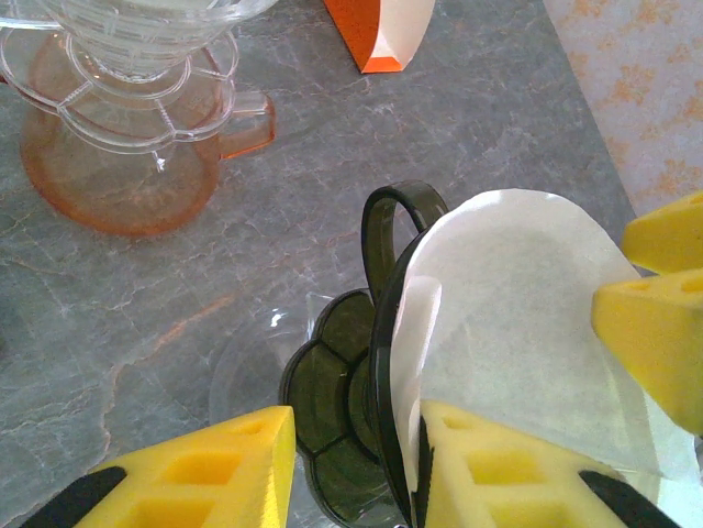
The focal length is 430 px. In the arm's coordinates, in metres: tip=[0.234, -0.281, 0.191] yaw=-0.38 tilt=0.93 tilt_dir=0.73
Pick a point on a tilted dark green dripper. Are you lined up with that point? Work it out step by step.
Tilted dark green dripper: pixel (330, 407)
Spot straight below the gripper: (351, 425)
Error right in the picture ≈ 0.027 m (measured parallel to the ground, though from here the point appears left of the landing spot)
Error up in the picture ≈ 0.007 m
Picture right, in the arm's axes = (cos(yaw), sin(yaw)) = (cos(-0.38), sin(-0.38)) = (0.929, -0.371)
Picture up, in the arm's axes = (-sin(yaw), cos(yaw)) = (0.371, 0.929)
Move = error right × picture right + error up × picture up = 0.027 × (0.929, -0.371) + 0.007 × (0.371, 0.929) = (0.028, -0.004) m
Goal = tip + move = (0.234, -0.281) + (0.028, -0.004) = (0.262, -0.285) m
Distance to move = √(0.028² + (-0.004)²) = 0.028 m
Lined up (within 0.02 m)? 0.028 ≥ 0.02, so no
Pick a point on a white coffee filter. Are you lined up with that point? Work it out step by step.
White coffee filter: pixel (516, 308)
Spot straight below the gripper: (351, 425)
Error right in the picture ≈ 0.062 m
Error up in the picture ≈ 0.034 m
Picture right, in the arm's axes = (cos(yaw), sin(yaw)) = (cos(-0.38), sin(-0.38)) = (0.929, -0.371)
Picture up, in the arm's axes = (-sin(yaw), cos(yaw)) = (0.371, 0.929)
Move = error right × picture right + error up × picture up = 0.062 × (0.929, -0.371) + 0.034 × (0.371, 0.929) = (0.070, 0.009) m
Goal = tip + move = (0.234, -0.281) + (0.070, 0.009) = (0.304, -0.272) m
Distance to move = √(0.070² + 0.009²) = 0.071 m
Lined up (within 0.02 m)? 0.071 ≥ 0.02, so no
